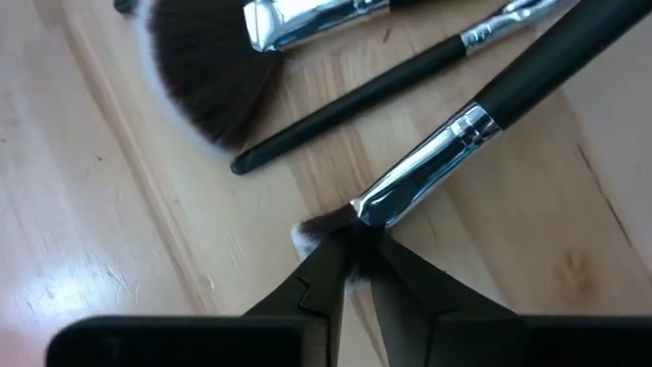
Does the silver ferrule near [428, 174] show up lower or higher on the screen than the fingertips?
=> higher
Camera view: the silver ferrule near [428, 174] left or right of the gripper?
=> right
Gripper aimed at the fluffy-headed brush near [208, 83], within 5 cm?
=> nope
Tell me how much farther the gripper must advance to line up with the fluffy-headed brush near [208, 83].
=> approximately 1.2 cm
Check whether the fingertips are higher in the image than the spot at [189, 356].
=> yep
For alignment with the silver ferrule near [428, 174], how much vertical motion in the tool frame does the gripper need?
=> up by 2.8 cm
